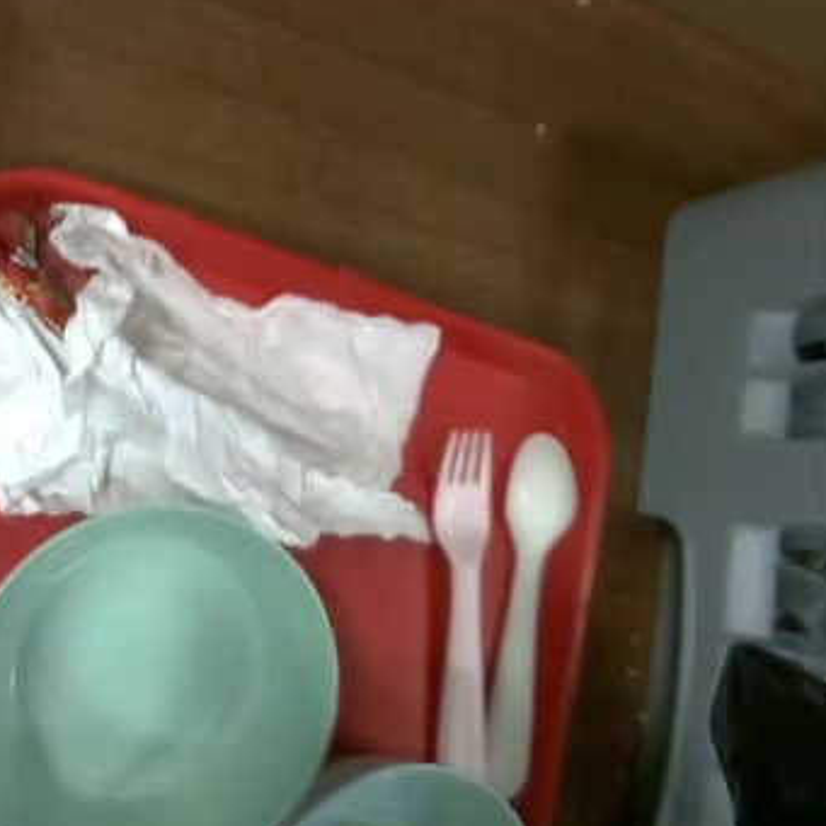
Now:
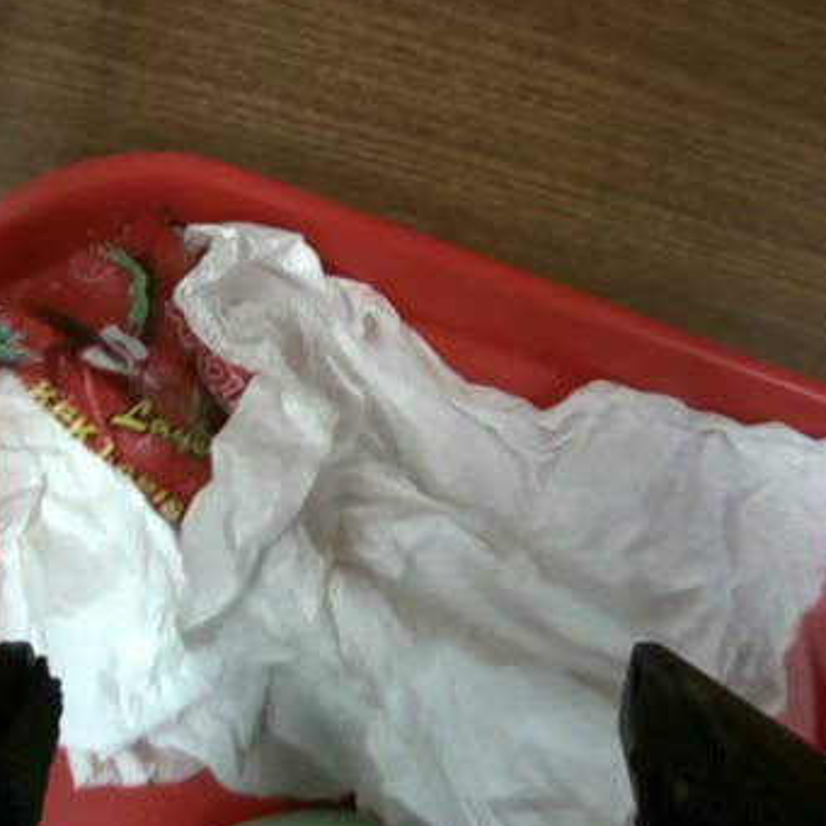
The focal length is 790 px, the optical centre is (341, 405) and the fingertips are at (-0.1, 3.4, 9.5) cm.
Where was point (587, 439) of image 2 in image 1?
[280, 324]
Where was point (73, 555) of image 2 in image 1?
out of view
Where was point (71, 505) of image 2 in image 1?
out of view
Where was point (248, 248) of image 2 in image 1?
[86, 216]
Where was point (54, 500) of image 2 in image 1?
out of view
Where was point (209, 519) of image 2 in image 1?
[76, 325]
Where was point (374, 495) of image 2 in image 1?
[158, 339]
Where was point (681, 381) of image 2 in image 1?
[333, 293]
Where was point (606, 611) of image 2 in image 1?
[293, 412]
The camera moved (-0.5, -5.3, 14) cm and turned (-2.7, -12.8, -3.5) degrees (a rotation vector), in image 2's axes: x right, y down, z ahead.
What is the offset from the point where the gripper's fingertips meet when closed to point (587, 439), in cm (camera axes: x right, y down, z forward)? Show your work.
Match in image 1: (280, 324)
Lens distortion: small
Without the rotation = (280, 324) rotated by (2.7, 12.8, 3.5) degrees = (464, 287)
Shift in y = 287 − 439 = -152 px
Pixels from centre = 287 − 405 = -118 px
Depth = (focal length × move down − pixels from centre × move ahead) / shift = (790 × (-5.3) − (-118) × 14) / (-152) = (-4187 − (-1652)) / (-152) = -2535 / (-152) = 16.7 cm
Right of the camera = (x − centre x) × depth / focal length = (587 − 341) × 16.7 / 790 = 5.2 cm
Down from the camera = (y − centre y) × depth / focal length = (439 − 405) × 16.7 / 790 = 0.7 cm
Offset = (right, down, depth) − fingertips = (5.2, 0.7, 16.7) − (-0.1, 3.4, 9.5) = (5.3, -2.7, 7.2) cm
Would closing now pinch that exact spot? no
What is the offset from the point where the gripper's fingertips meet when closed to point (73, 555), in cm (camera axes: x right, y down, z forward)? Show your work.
Match in image 1: out of view, so can't triangulate
Depth ≈ 14.4 cm
Right of the camera = (x − centre x) × depth / focal length = (73 − 341) × 14.4 / 790 = -4.9 cm
Down from the camera = (y − centre y) × depth / focal length = (555 − 405) × 14.4 / 790 = 2.7 cm
Offset = (right, down, depth) − fingertips = (-4.9, 2.7, 14.4) − (-0.1, 3.4, 9.5) = (-4.8, -0.7, 4.9) cm
Would closing now pinch that exact spot? no
